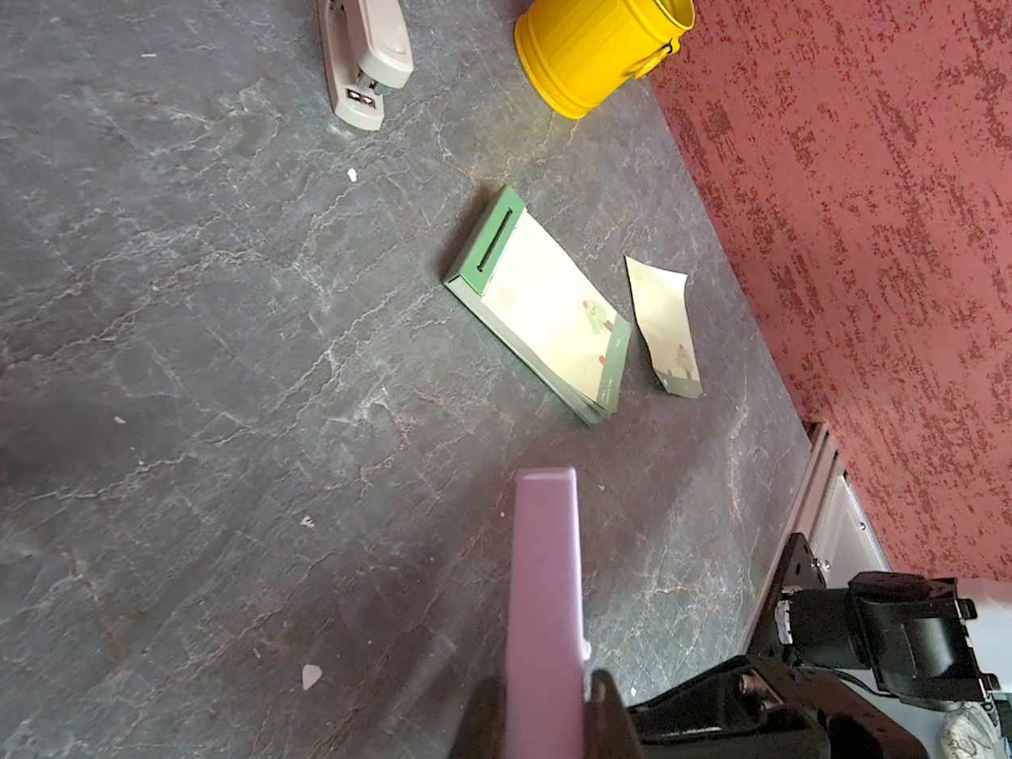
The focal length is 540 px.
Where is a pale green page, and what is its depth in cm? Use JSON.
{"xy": [540, 296], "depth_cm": 37.2}
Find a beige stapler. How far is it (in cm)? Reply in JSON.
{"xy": [368, 59], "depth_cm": 28.6}
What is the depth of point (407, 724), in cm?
25.1
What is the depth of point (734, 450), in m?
0.543
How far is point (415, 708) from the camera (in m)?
0.255
